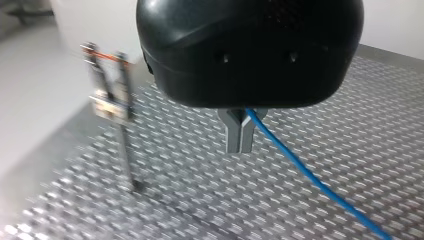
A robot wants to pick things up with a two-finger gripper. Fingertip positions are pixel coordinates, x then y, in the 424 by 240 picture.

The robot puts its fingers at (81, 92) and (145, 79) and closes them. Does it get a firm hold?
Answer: Yes

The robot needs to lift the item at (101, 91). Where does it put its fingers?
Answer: [[71, 83], [147, 82]]

